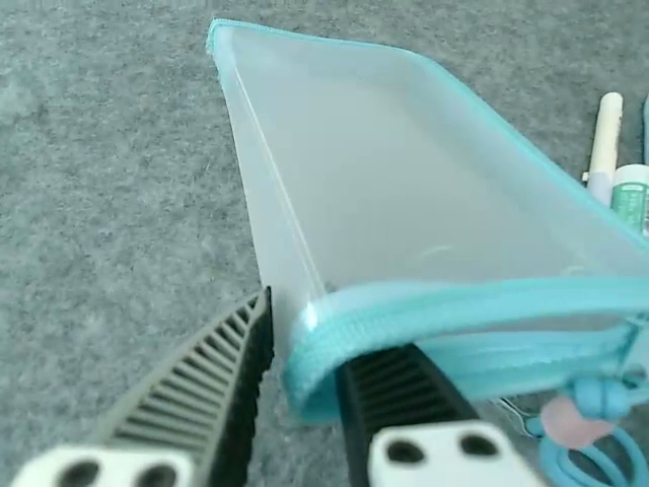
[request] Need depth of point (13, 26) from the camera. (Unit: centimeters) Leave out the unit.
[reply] 28.9
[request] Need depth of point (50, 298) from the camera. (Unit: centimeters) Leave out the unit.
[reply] 21.7
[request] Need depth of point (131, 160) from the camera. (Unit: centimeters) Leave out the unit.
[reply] 25.1
